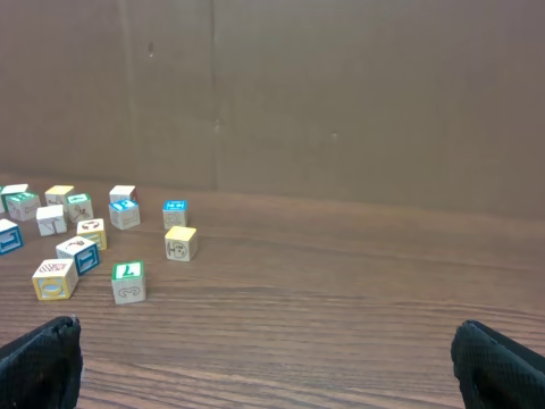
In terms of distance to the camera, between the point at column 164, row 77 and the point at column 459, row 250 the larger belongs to the point at column 164, row 77.
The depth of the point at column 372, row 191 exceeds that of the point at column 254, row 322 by 259 mm.
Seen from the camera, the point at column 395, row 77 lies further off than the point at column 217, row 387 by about 243 mm.
